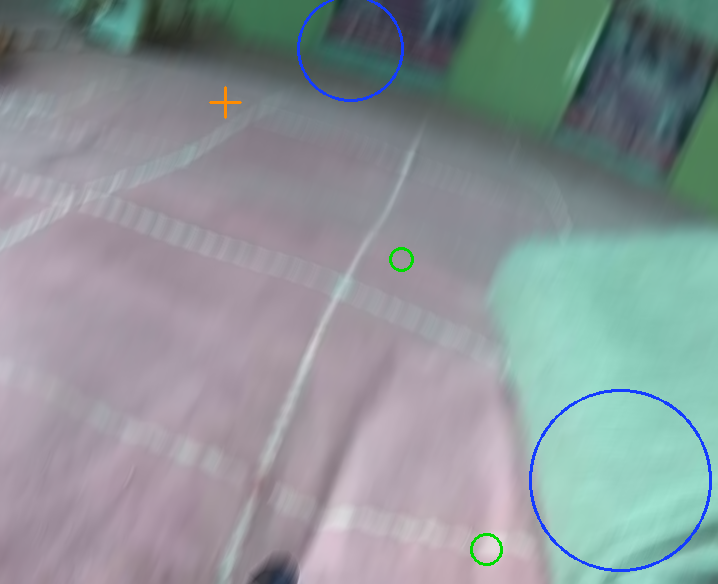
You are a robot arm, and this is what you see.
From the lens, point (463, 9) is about 1814 millimetres away.
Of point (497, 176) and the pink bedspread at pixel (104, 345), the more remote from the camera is point (497, 176).
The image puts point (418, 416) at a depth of 227 millimetres.
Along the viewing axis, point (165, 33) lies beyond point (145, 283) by 731 millimetres.
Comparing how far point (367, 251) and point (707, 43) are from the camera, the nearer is point (367, 251).
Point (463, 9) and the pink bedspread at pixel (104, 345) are 1867 millimetres apart.
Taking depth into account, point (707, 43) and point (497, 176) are 1572 millimetres apart.
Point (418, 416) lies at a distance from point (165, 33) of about 973 millimetres.
